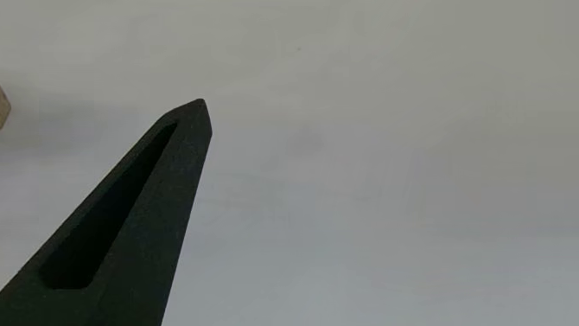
<question>Checking: how far is pixel (388, 113) from my camera right now? Report lengths in inches. Roughly is fine.</question>
<answer>17 inches</answer>
<question>What's the 3D distance pixel (388, 113) to pixel (399, 313)? Report lengths in inches. Roughly is fine.</question>
<answer>7 inches</answer>
<question>Pixel (453, 278) nearer to the lens than pixel (218, 79)?</question>
<answer>yes</answer>
<question>Of pixel (512, 159) and pixel (511, 62), which has the smaller depth?</question>
<answer>pixel (512, 159)</answer>
